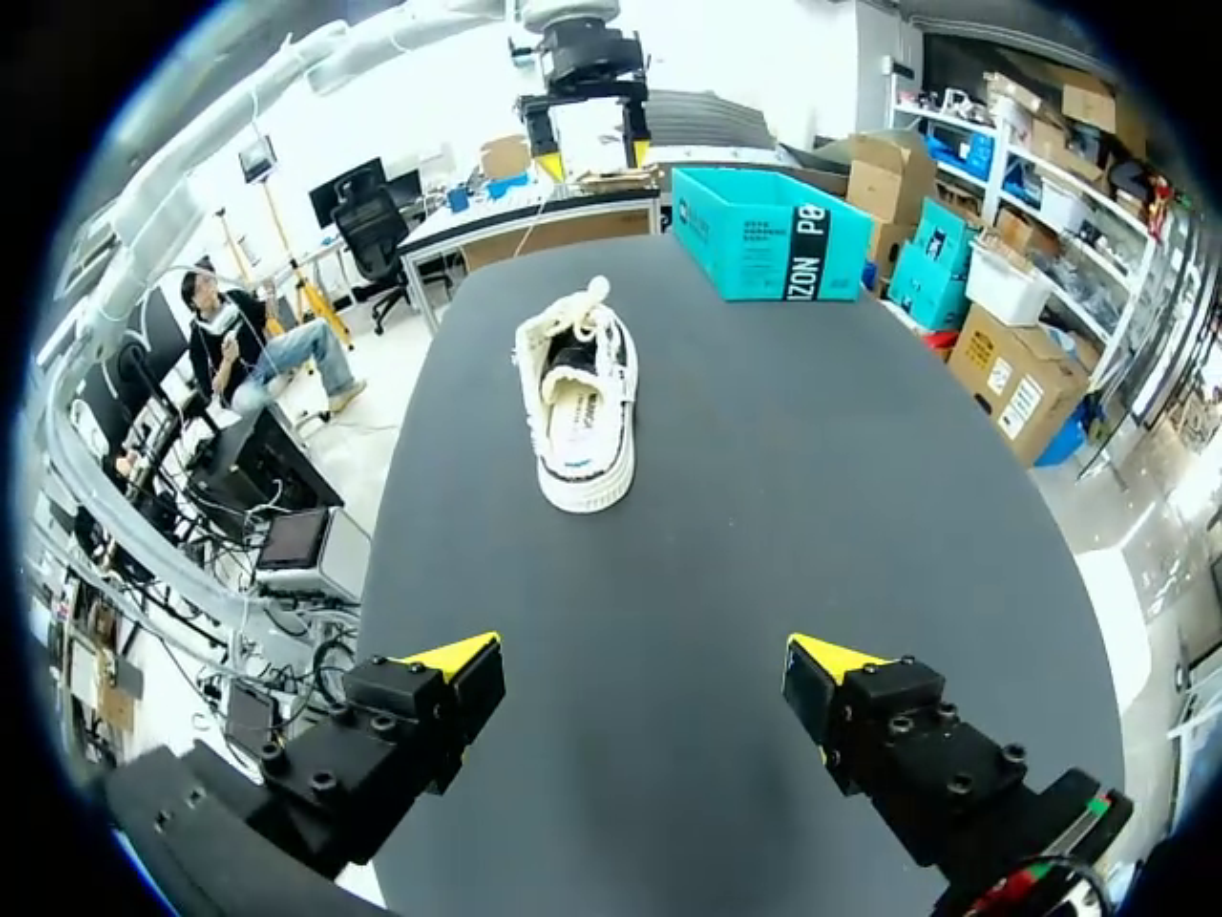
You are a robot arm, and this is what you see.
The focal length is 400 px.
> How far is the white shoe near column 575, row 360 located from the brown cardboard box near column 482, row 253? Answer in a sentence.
The real-world distance between the white shoe near column 575, row 360 and the brown cardboard box near column 482, row 253 is approximately 128.0 centimetres.
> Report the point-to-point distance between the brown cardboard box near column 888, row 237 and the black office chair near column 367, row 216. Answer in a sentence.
In the real scene, the brown cardboard box near column 888, row 237 and the black office chair near column 367, row 216 are separated by 303.2 centimetres, point to point.
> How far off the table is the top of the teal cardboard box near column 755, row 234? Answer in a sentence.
The top of the teal cardboard box near column 755, row 234 is 14.8 centimetres above the table.
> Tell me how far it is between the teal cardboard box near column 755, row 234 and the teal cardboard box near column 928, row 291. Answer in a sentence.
The estimated distance from the teal cardboard box near column 928, row 291 to the teal cardboard box near column 755, row 234 is 142.1 centimetres.
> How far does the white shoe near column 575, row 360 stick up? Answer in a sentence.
As it sits, the white shoe near column 575, row 360 is 9.5 centimetres tall.
